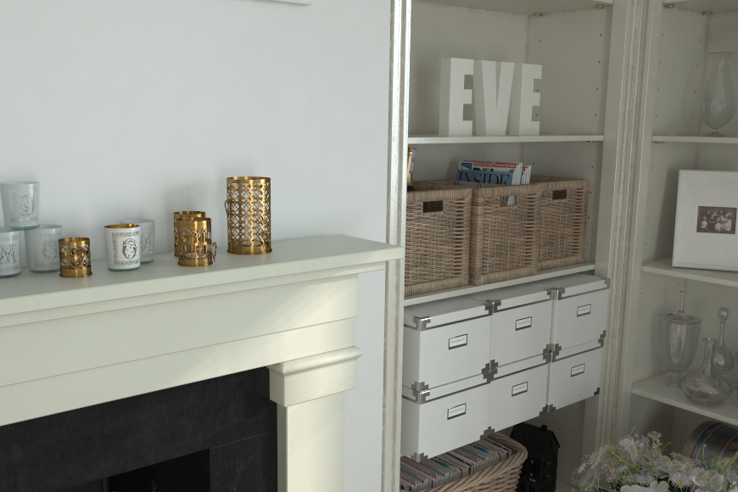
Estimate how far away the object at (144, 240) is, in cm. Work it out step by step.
Edge pixels: (141, 219), (141, 263)
Real size ≈ 7.7 cm
Size in the image = 263 - 219 = 44 px
Focal length ≈ 750 px
Distance = focal length * real size / size in the image = 750 * 7.7 / 44 = 131.2 cm
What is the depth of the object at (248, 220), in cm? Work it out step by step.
Edge pixels: (247, 176), (249, 254)
Real size ≈ 14.8 cm
Size in the image = sqrt((249 - 247)^2 + (254 - 176)^2) = 78 px
Distance = focal length * real size / size in the image = 750 * 14.8 / 78 = 142.3 cm
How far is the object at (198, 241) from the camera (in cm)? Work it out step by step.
Edge pixels: (195, 216), (195, 266)
Real size ≈ 8.6 cm
Size in the image = 266 - 216 = 50 px
Distance = focal length * real size / size in the image = 750 * 8.6 / 50 = 129.0 cm
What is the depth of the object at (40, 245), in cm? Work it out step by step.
Edge pixels: (43, 224), (42, 272)
Real size ≈ 7.8 cm
Size in the image = sqrt((43 - 42)^2 + (272 - 224)^2) = 48 px
Distance = focal length * real size / size in the image = 750 * 7.8 / 48 = 121.9 cm
